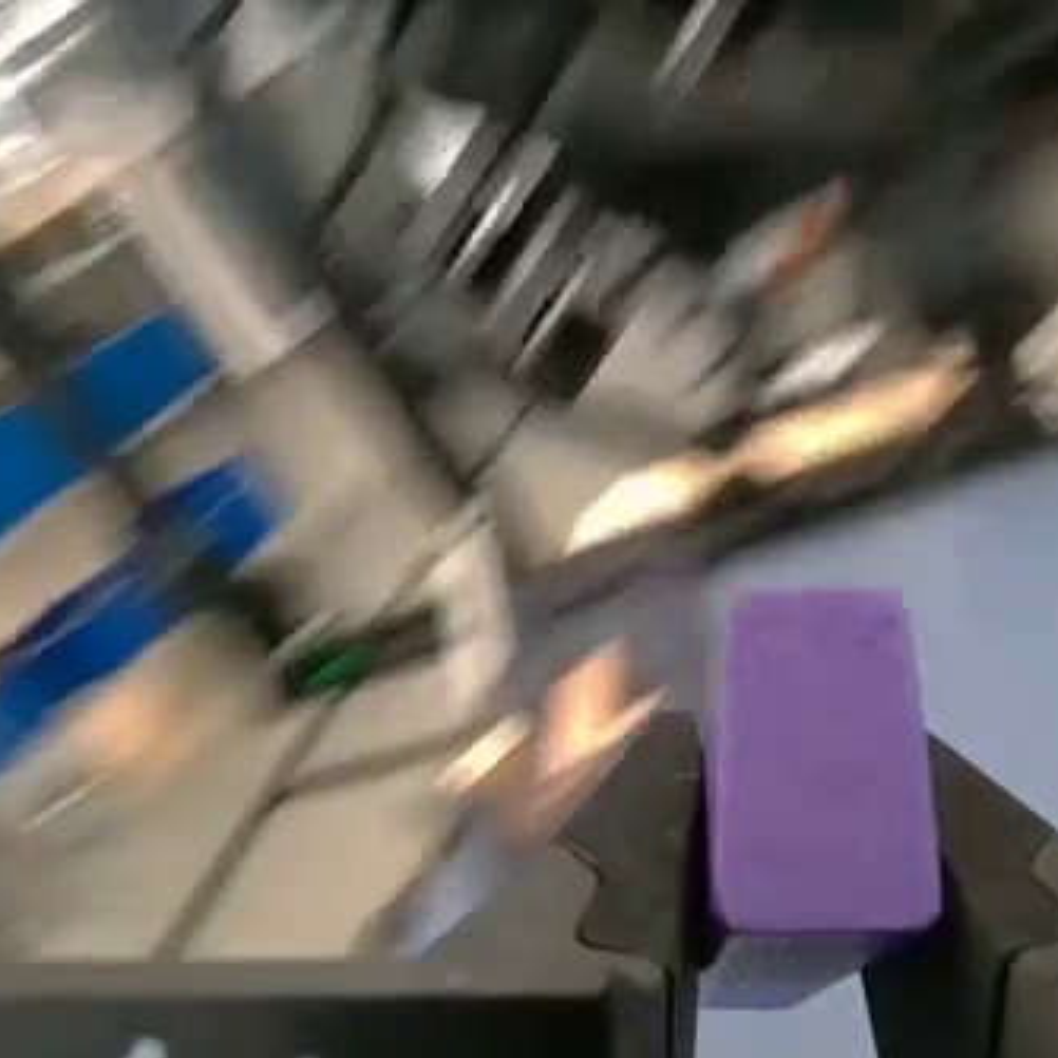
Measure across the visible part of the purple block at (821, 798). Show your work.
True span ≈ 1.5 cm
Edge pixels: (707, 798), (929, 798)
Span in the image = 929 − 707 = 222 px
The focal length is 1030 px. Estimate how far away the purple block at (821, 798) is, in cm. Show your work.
Distance from the camera = focal length × true span / span in the image = 1030 × 1.5 / 222 = 7.0 cm
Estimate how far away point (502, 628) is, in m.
0.650
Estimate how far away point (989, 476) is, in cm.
64.5
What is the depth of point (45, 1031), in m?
0.034
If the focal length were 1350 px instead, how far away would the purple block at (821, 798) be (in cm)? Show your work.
Distance from the camera = focal length × true span / span in the image = 1350 × 1.5 / 222 = 9.1 cm
